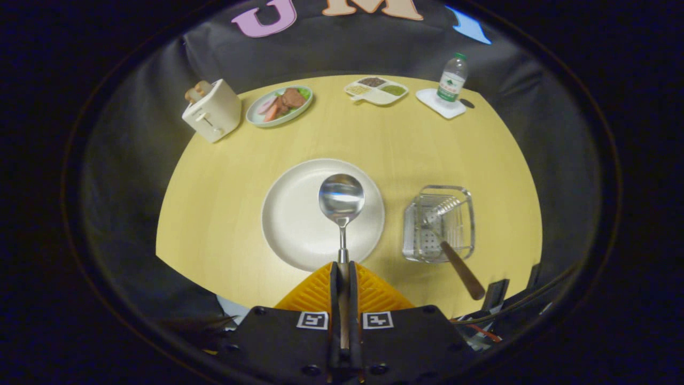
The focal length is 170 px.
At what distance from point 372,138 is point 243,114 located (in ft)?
1.59

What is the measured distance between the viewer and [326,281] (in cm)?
11.0

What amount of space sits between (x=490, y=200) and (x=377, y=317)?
356mm

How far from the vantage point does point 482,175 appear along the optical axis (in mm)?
293

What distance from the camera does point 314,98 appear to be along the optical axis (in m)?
0.45

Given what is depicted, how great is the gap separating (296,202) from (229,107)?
1.479 ft

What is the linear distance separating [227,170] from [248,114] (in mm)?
226

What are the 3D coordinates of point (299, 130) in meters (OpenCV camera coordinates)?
(-0.113, -0.197, 0.392)

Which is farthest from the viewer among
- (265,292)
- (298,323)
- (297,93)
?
(297,93)

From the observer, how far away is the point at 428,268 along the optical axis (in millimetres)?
240

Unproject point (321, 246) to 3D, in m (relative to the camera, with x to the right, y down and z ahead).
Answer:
(-0.039, 0.087, 0.274)

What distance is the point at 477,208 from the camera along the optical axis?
267 mm

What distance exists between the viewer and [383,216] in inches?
10.41

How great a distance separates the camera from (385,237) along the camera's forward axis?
0.27 m

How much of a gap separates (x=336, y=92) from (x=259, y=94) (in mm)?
350

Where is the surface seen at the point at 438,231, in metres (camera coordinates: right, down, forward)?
(0.157, 0.062, 0.260)

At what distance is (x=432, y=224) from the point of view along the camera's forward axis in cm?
26.8

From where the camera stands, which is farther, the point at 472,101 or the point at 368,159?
the point at 472,101

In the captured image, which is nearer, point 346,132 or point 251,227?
point 251,227

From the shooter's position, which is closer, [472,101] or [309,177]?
[309,177]

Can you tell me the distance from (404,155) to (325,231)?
229 millimetres

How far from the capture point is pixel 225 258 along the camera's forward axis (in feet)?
0.92

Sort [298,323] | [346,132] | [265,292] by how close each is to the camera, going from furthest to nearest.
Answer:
[346,132] > [265,292] > [298,323]
